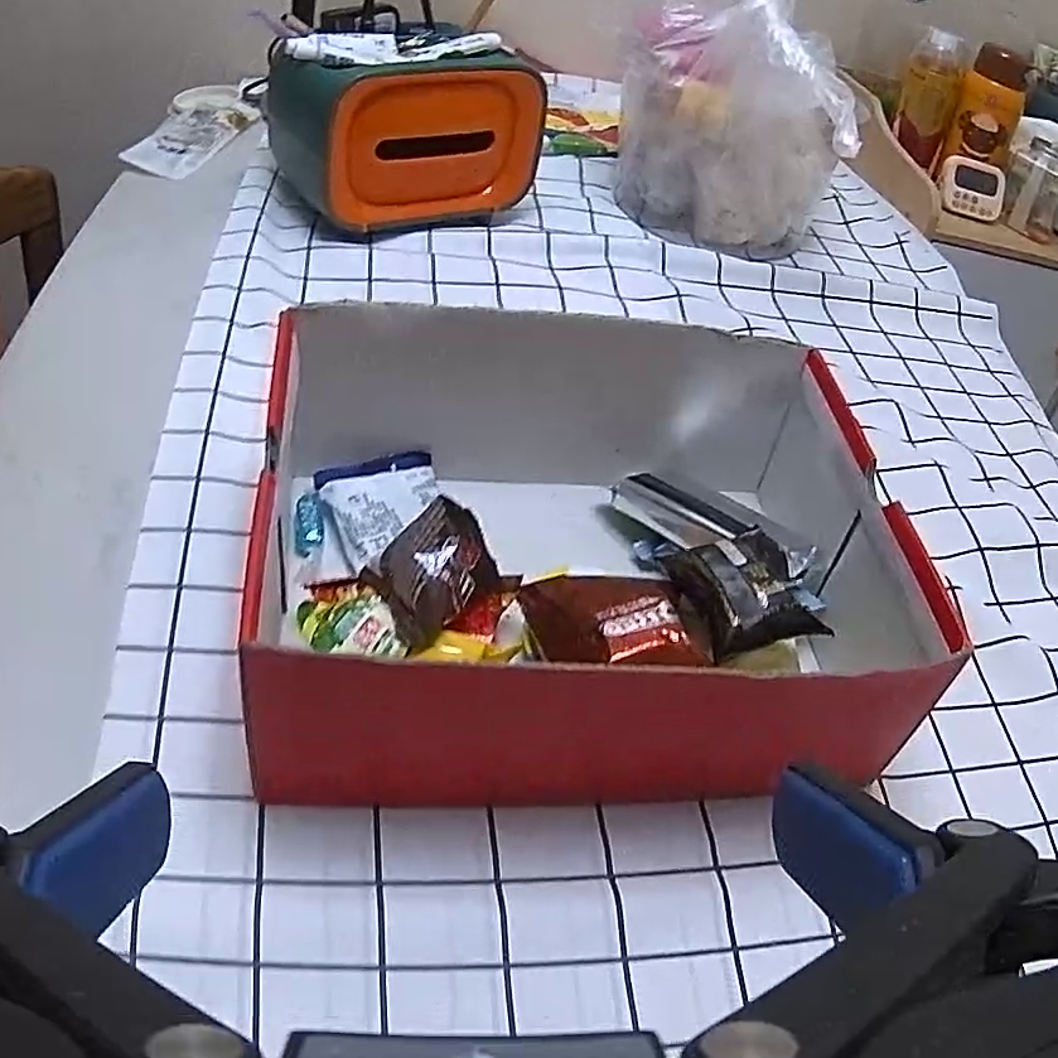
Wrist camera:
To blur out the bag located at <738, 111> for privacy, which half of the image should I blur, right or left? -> right
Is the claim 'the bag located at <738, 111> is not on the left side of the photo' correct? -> yes
